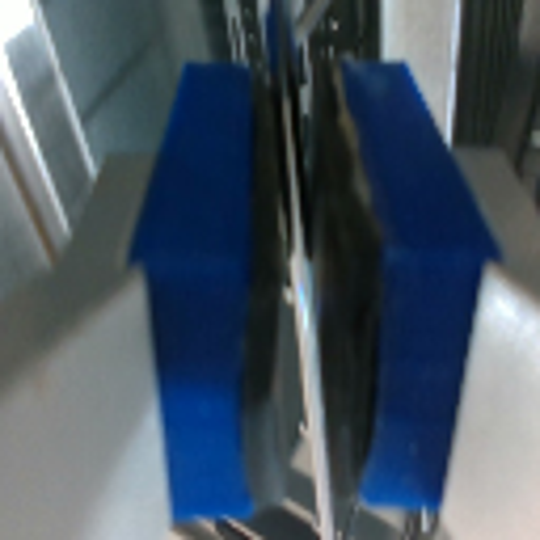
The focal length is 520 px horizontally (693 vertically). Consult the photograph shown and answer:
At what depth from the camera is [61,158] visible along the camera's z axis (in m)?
0.13

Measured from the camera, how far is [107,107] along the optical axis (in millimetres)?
147

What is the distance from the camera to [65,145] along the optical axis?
12.9 centimetres

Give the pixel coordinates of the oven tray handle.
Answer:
[305, 305]

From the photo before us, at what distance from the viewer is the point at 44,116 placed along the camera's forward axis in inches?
4.86
